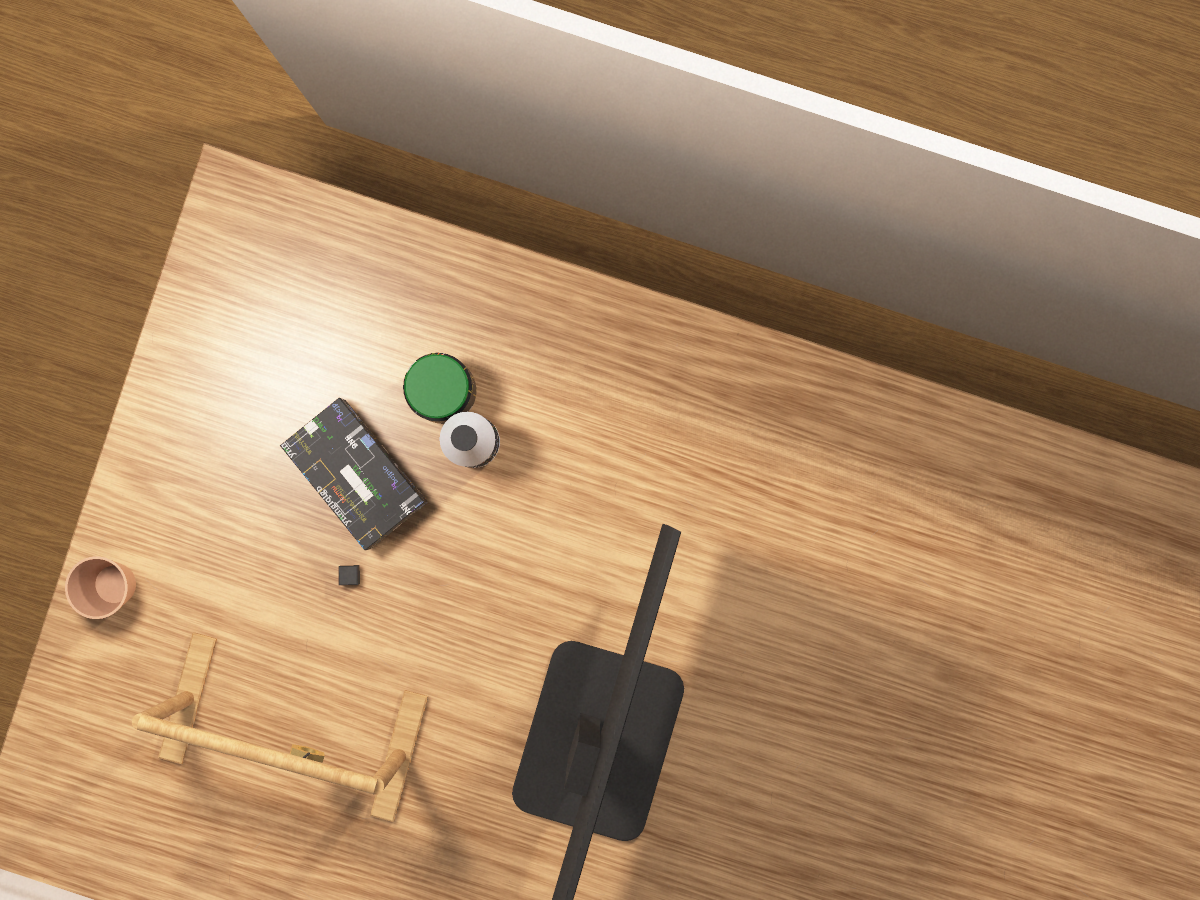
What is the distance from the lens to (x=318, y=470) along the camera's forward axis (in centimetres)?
229.3

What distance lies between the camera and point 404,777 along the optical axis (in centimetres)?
233.3

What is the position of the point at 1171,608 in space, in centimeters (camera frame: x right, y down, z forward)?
(71.0, 19.7, 234.8)

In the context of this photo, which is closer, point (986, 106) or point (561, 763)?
point (561, 763)

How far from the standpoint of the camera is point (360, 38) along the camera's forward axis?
2294 mm

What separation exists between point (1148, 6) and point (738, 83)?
1.465 meters

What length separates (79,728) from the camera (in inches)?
92.35

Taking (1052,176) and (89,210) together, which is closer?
(1052,176)

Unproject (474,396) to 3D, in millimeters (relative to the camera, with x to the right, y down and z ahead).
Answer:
(-154, -66, 2324)

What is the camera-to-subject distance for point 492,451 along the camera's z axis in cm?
224.7

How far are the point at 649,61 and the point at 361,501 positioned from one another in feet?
2.225

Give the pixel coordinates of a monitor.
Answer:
(586, 705)

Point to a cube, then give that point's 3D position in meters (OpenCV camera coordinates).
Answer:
(349, 574), at (-0.308, 0.153, 2.326)

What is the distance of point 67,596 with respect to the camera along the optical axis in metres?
2.262

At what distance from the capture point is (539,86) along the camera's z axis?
87.80 inches

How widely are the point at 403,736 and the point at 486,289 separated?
56.3cm

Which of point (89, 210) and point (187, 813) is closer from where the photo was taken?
point (187, 813)

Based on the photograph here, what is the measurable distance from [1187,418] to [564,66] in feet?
4.845

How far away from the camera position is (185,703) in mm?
2286
